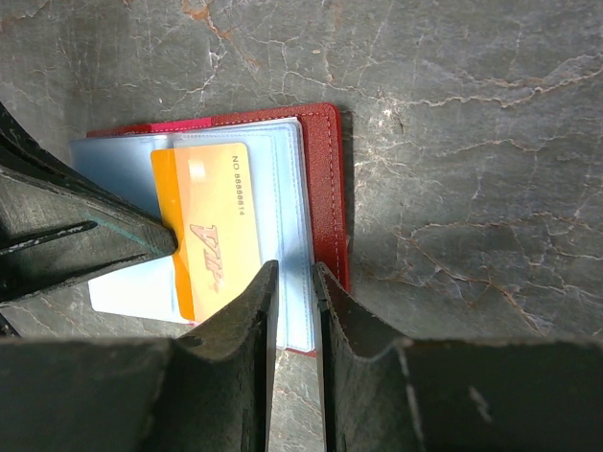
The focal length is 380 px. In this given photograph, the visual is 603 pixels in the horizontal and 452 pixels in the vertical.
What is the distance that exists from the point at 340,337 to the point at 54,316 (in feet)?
0.952

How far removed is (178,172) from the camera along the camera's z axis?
0.555ft

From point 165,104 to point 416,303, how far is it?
14.6 cm

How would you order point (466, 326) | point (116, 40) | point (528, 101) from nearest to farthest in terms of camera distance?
point (528, 101) < point (466, 326) < point (116, 40)

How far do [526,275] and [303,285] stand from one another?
0.080 m

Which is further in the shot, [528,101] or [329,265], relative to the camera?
[329,265]

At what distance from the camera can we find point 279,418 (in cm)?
18.4

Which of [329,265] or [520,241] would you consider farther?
[329,265]

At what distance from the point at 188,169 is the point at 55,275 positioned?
0.266ft

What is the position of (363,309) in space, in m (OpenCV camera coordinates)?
(0.016, 0.021, 0.095)

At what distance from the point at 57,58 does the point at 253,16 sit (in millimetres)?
144

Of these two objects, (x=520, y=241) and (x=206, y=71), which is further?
(x=206, y=71)

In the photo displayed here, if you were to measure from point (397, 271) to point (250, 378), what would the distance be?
0.291 feet

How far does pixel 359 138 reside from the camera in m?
0.136

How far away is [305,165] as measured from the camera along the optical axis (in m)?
0.143

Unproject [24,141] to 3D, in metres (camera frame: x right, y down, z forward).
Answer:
(-0.128, -0.039, 0.171)

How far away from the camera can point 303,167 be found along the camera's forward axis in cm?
14.2

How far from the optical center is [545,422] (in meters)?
0.030

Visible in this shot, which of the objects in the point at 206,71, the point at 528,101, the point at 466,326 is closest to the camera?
the point at 528,101

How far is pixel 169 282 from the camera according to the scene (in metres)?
0.190

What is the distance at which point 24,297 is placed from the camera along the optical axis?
6.55 inches

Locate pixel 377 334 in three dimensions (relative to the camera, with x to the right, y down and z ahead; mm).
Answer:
(16, 23, 78)

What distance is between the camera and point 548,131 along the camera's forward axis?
108 millimetres
